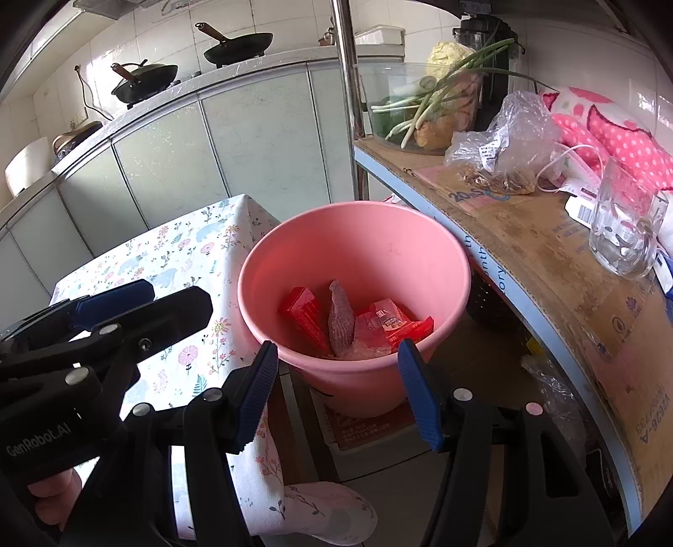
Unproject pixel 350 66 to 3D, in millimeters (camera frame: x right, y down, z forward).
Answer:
(21, -404, 377)

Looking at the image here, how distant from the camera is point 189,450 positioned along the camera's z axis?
0.158ft

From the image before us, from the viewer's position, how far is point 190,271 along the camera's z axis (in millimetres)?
289

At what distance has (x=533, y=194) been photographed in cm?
24.2

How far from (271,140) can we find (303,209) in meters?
0.333

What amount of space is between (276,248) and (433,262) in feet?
0.612

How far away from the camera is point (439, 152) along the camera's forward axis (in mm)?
359

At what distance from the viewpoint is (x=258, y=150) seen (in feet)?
2.799

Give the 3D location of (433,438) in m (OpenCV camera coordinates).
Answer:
(0.030, 0.051, 0.066)

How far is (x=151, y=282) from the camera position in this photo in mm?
288

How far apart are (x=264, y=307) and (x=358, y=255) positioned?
0.157 meters

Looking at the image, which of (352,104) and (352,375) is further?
(352,104)

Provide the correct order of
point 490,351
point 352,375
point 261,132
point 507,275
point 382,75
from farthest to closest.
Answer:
point 261,132 > point 490,351 > point 382,75 > point 507,275 > point 352,375

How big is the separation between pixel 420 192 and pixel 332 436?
1.258 ft

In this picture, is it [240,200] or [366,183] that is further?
[366,183]

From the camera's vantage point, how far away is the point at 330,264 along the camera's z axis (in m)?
0.370

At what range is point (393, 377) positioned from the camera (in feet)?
0.637

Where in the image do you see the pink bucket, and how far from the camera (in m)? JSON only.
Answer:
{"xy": [420, 261], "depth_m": 0.318}
